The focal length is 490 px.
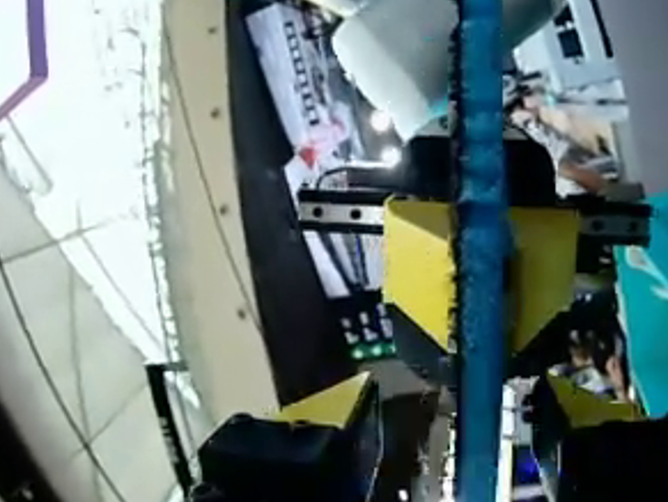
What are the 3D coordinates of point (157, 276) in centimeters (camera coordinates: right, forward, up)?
(-201.7, 525.6, -31.8)

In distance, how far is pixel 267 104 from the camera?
637.7 cm

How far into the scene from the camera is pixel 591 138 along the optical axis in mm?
2806

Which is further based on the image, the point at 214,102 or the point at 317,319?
the point at 317,319

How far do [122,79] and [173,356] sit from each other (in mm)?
3095

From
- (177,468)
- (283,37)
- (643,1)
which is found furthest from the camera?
(283,37)

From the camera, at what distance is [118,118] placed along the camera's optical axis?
4850mm

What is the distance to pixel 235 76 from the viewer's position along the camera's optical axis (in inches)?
237.88

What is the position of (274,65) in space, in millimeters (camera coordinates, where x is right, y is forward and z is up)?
(-886, 6167, 2428)

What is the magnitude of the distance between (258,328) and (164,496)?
7.646ft

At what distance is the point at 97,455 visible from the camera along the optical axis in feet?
12.944

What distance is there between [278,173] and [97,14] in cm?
318.8

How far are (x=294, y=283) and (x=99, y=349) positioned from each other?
2.873 metres

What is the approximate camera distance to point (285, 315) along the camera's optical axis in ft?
20.930

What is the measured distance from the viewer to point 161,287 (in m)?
5.298

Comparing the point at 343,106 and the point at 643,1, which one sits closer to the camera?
the point at 643,1

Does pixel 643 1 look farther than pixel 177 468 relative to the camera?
No

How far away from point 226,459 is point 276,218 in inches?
252.91

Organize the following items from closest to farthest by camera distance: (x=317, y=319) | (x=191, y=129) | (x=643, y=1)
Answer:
(x=643, y=1)
(x=191, y=129)
(x=317, y=319)

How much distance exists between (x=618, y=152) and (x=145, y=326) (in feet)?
15.875

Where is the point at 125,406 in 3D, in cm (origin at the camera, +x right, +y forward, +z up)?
(-222.2, 452.2, -160.7)

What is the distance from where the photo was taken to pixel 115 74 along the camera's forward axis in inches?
186.79

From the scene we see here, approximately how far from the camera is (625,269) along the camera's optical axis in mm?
639
